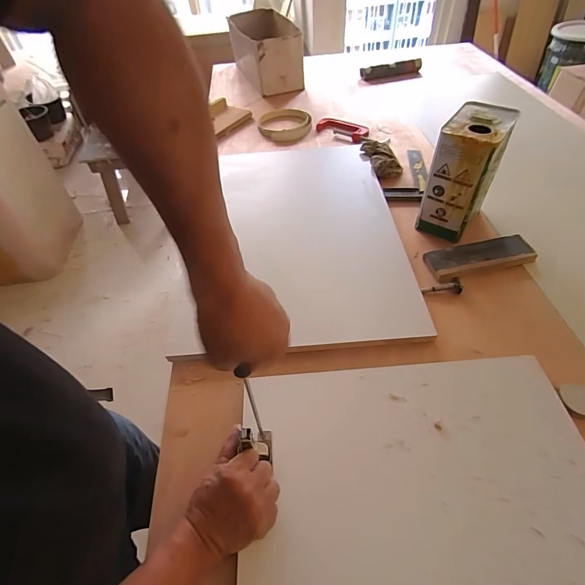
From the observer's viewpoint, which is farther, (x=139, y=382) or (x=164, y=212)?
(x=139, y=382)

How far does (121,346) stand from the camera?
1672mm

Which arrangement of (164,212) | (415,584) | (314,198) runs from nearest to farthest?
(164,212) < (415,584) < (314,198)

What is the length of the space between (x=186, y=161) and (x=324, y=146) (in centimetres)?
92.9

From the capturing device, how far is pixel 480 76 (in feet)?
4.468

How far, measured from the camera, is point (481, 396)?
21.06 inches

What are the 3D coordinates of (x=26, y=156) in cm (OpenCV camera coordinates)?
(-160.2, -81.8, 210.0)

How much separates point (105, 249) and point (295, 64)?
148.0cm

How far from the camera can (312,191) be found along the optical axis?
93.1 centimetres

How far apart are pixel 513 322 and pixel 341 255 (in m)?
0.358

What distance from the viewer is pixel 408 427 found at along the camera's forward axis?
1.668 ft

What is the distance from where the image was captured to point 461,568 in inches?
15.84

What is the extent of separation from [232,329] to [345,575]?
352 millimetres

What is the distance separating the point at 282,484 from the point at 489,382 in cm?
35.2

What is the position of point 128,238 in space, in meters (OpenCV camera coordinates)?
(-1.030, -0.342, 2.192)

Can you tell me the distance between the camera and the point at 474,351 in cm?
61.4

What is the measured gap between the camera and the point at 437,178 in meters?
0.708

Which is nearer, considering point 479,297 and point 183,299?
point 479,297

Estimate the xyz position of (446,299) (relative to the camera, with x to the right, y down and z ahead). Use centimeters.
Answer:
(29.9, 1.4, 67.7)

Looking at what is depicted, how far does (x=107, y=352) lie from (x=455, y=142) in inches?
64.92

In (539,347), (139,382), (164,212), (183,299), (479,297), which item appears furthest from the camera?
(183,299)

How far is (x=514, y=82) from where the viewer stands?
1285 millimetres
